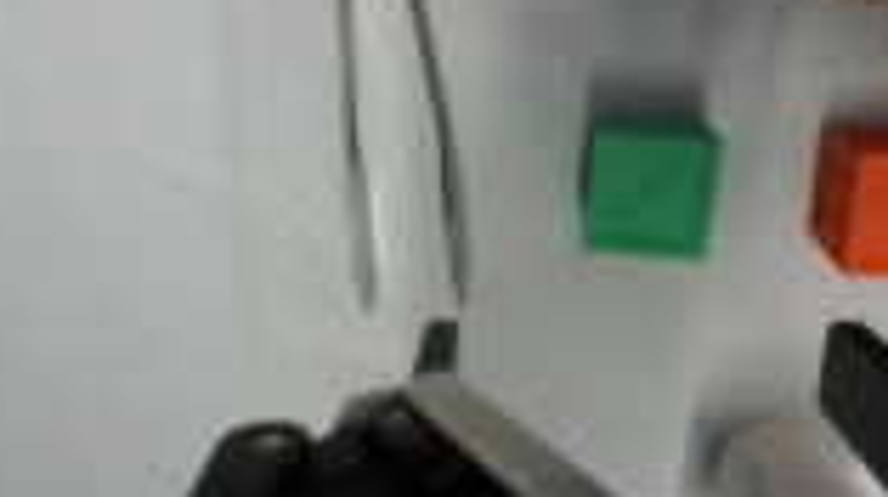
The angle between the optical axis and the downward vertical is 23 degrees.
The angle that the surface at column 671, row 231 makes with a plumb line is 86 degrees.
